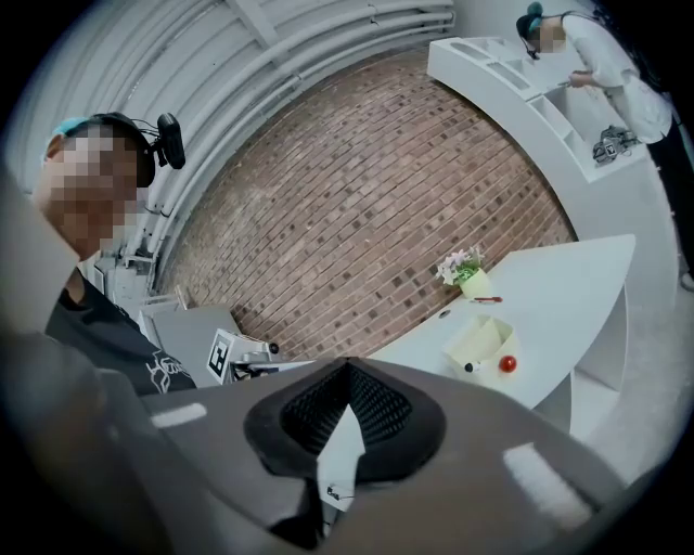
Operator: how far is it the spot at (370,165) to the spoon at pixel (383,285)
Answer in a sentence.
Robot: No spoon in view, so I can't say.
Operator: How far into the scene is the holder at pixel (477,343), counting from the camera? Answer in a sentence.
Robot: I'd say 259 millimetres.
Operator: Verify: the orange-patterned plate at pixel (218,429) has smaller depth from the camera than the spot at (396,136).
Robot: I can't see the orange-patterned plate here.
